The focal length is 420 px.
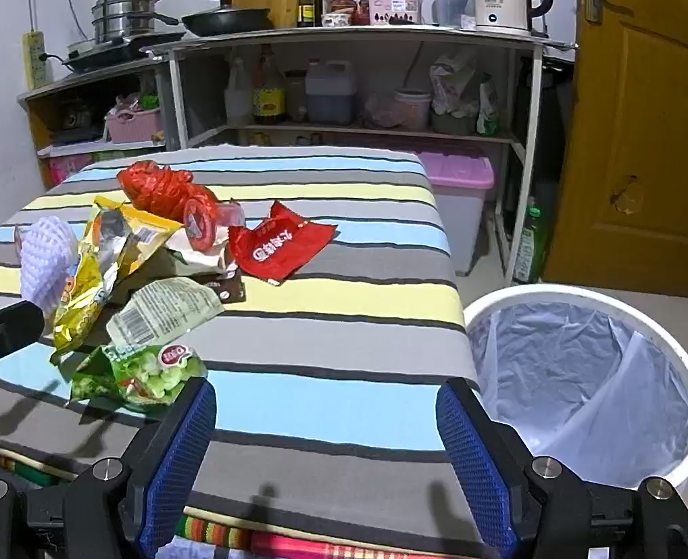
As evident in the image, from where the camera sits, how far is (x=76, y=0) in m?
1.208

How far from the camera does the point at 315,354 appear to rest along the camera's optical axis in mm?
247

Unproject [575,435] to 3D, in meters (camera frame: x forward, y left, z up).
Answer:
(0.379, -0.254, -0.168)

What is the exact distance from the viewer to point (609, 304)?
1.156 feet

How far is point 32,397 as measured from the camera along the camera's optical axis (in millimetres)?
202

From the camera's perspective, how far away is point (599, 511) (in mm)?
64

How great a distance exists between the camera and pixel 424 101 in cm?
122.6

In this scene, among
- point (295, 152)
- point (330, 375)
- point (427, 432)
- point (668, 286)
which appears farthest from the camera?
point (668, 286)

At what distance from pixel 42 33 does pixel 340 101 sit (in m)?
1.199

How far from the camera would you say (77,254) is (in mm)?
252

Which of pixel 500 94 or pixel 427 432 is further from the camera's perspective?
pixel 500 94

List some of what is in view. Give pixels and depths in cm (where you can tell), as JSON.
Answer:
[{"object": "striped table", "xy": [345, 327], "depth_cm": 26.8}, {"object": "pale barcode wrapper", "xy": [163, 310], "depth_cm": 26.2}, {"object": "yellow snack bag", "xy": [102, 260], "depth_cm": 24.7}, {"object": "white foam net", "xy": [46, 251]}, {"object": "green wrapper", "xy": [146, 372], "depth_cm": 19.8}, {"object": "white bin", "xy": [549, 290], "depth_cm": 37.5}]

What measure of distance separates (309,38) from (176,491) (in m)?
1.146

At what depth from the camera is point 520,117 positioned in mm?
1184

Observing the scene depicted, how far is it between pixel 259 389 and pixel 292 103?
1.326 meters

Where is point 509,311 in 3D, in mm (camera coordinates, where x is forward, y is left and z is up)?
(377, -160, -31)

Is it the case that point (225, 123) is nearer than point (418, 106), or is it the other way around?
point (418, 106)

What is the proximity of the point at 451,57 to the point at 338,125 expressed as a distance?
43.7 centimetres
